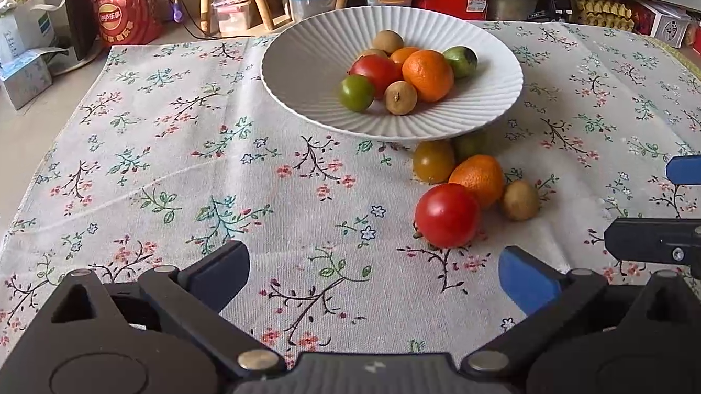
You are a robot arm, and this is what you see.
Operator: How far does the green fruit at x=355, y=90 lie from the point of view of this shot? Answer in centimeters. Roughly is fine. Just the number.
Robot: 28
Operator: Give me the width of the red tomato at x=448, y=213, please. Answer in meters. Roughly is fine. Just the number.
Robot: 0.04
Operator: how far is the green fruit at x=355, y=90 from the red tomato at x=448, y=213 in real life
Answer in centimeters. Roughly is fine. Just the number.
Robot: 12
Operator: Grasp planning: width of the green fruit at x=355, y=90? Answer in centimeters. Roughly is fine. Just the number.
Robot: 3
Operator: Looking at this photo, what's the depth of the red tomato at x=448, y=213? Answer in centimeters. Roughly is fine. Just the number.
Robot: 20
